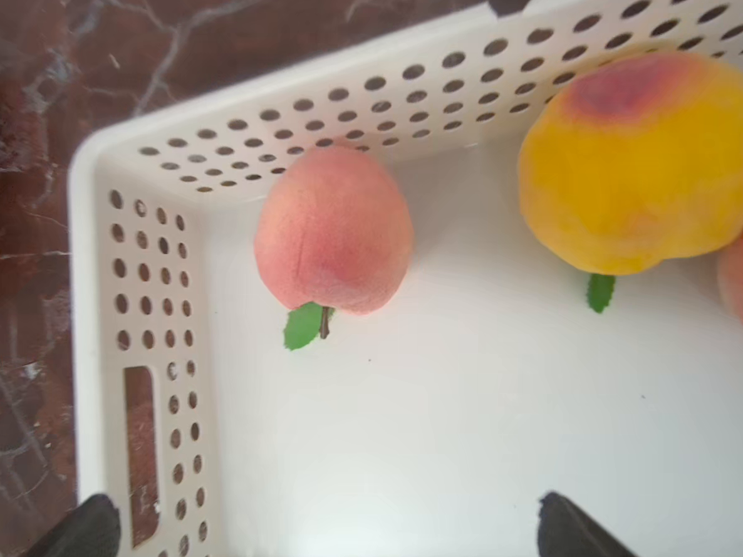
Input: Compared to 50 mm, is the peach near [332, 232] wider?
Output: yes
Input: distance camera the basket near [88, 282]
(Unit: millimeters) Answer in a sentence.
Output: Measured from the camera, the basket near [88, 282] is 174 mm away.
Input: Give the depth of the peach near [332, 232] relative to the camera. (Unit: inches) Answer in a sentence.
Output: The z-distance from the camera to the peach near [332, 232] is 6.5 in.
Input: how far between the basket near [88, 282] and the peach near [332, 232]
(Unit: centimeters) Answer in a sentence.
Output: The straight-line distance between the basket near [88, 282] and the peach near [332, 232] is 10.3 cm.
